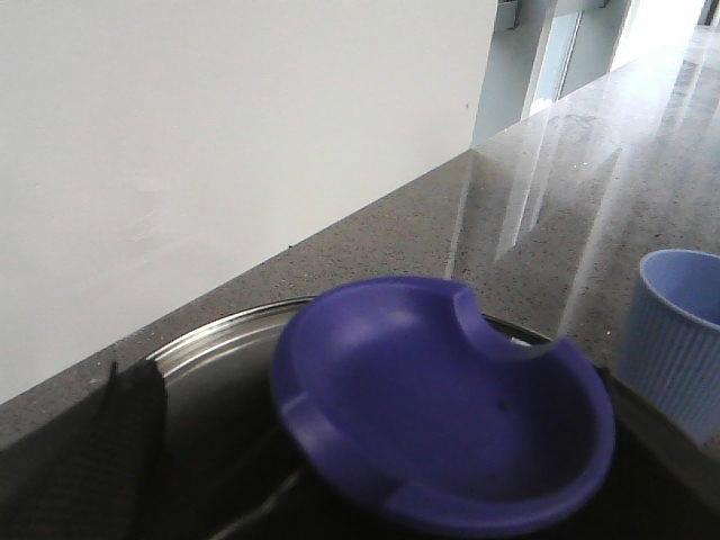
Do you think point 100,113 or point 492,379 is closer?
point 492,379

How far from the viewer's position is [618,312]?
455 mm

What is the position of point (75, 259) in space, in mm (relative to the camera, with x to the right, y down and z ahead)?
(-165, 7, 324)

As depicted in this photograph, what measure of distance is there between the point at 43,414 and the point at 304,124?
0.864 feet

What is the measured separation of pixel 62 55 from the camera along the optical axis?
27.4cm

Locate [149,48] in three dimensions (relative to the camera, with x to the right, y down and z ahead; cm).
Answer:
(-11.7, -11.0, 30.9)

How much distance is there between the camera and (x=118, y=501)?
83 mm

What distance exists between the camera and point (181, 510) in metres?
0.15

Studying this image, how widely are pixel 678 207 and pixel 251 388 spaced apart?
627mm

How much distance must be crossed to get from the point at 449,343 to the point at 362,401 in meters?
0.02

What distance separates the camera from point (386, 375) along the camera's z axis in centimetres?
11.1

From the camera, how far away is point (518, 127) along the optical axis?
0.83m

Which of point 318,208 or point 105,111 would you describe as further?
point 318,208

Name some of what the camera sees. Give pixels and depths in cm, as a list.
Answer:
- lid knob [444, 405]: 10.6 cm

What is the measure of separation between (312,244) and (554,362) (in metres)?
0.40

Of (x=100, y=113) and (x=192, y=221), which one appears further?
(x=192, y=221)

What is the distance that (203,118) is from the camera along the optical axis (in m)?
0.35

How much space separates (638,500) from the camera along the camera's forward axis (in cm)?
7.5
